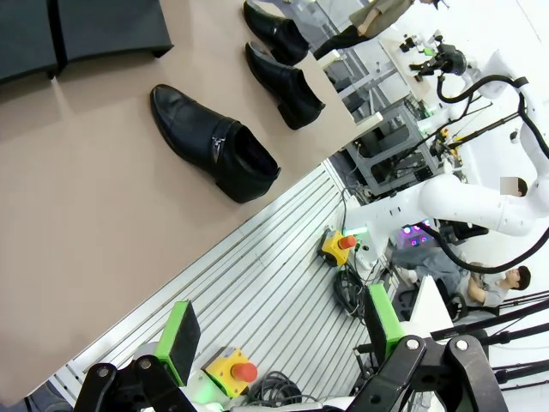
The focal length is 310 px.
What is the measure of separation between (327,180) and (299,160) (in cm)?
33.1

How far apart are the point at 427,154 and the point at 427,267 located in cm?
101.5

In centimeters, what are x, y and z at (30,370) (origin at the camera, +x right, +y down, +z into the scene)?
(-30.0, 19.4, 25.5)

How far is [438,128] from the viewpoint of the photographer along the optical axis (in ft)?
7.713

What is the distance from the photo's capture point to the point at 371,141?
2.901 meters

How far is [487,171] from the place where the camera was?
2652mm

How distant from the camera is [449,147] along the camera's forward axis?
8.965 ft

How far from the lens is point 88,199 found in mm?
385

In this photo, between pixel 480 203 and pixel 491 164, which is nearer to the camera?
pixel 480 203

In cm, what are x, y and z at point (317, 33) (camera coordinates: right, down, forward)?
(54.6, -235.9, 366.5)

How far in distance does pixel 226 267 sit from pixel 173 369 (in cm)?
58.3

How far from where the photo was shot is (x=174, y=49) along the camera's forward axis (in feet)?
1.915

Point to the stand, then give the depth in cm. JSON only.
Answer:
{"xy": [95, 26], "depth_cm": 37.8}

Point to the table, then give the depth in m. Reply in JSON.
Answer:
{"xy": [78, 233], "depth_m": 0.362}

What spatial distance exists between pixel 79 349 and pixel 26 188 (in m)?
0.224

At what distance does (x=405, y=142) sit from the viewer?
248.7 centimetres

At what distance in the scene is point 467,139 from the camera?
2679mm

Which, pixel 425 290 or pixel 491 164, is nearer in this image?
pixel 425 290

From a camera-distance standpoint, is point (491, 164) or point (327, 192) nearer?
point (327, 192)
